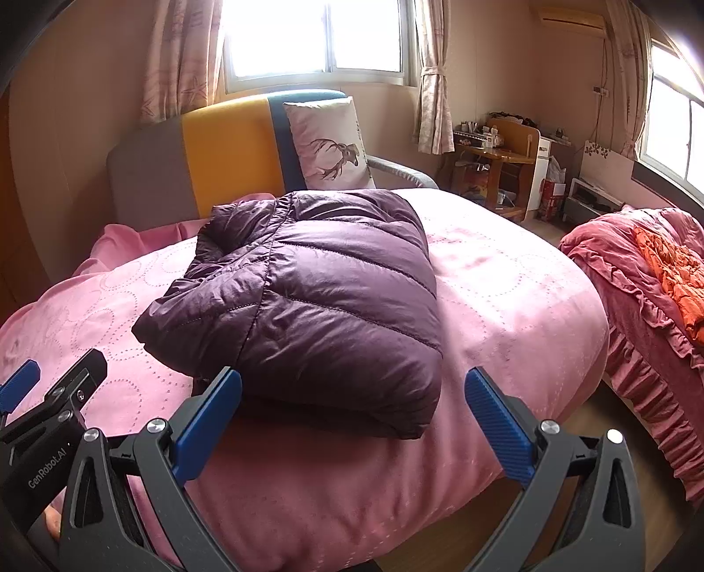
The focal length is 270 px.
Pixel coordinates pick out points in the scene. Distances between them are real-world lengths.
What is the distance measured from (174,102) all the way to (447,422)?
1502 mm

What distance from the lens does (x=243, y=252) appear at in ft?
0.733

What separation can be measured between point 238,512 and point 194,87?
146.8cm

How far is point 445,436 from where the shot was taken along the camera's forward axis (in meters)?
0.198

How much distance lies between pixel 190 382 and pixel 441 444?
25.3cm

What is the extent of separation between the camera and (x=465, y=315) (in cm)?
30.1

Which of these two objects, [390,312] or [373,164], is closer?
[390,312]

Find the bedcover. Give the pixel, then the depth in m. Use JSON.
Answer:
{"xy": [505, 299], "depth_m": 0.316}

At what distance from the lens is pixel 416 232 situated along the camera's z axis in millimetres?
313

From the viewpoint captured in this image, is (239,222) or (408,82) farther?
(408,82)

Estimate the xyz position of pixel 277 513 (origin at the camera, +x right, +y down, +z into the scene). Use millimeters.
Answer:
(-53, 159, 147)

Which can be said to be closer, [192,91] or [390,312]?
[390,312]

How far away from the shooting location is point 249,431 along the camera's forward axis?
195 mm

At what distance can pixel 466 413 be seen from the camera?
0.699 ft

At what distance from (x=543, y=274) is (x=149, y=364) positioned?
1.910 feet

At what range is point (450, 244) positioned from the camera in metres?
0.458

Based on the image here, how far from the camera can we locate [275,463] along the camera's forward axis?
0.577ft

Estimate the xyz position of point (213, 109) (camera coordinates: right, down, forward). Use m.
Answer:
(-0.589, -0.802, 0.848)
